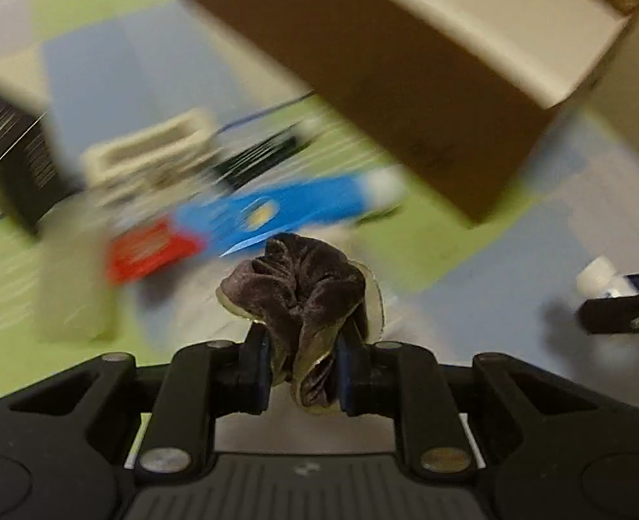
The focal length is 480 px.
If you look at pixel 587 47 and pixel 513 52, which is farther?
pixel 513 52

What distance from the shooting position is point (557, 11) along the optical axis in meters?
0.38

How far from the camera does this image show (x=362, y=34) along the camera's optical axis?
0.931ft

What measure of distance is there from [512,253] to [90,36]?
382mm

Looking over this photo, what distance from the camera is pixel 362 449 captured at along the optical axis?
235 millimetres

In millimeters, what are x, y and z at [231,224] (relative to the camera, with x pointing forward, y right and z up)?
(281, -52, 21)

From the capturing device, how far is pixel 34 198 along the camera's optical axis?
0.741 ft

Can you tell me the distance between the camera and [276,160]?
31.5cm

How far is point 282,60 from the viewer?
35.6 centimetres

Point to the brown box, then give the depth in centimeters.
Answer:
[374,67], 29.6 centimeters

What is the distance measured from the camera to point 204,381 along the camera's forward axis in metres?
0.09

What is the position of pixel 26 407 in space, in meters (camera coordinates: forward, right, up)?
(0.073, -0.053, -0.029)

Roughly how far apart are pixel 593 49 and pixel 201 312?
1.388 feet

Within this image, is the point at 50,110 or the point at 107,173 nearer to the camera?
the point at 107,173

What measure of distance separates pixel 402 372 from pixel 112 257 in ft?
0.62

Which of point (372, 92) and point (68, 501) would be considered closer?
point (68, 501)

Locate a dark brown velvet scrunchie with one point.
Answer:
[303,304]

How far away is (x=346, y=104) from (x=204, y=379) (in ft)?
0.94

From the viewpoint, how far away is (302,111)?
347 mm
